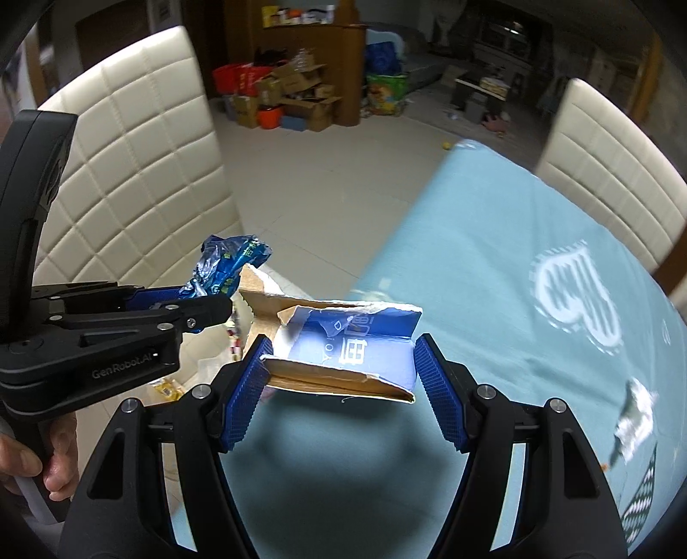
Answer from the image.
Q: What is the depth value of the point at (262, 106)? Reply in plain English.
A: The point at (262, 106) lies at roughly 1.73 m from the camera.
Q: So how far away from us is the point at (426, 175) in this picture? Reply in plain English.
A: Relative to the camera, the point at (426, 175) sits at a depth of 1.55 m.
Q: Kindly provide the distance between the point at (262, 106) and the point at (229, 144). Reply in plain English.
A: A string stretched from the point at (262, 106) to the point at (229, 144) would measure 0.41 m.
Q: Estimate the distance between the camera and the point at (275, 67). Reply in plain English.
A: The point at (275, 67) appears at a camera distance of 1.49 m.
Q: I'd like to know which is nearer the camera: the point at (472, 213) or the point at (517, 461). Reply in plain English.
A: Between the point at (472, 213) and the point at (517, 461), the lens is nearest to the point at (517, 461).
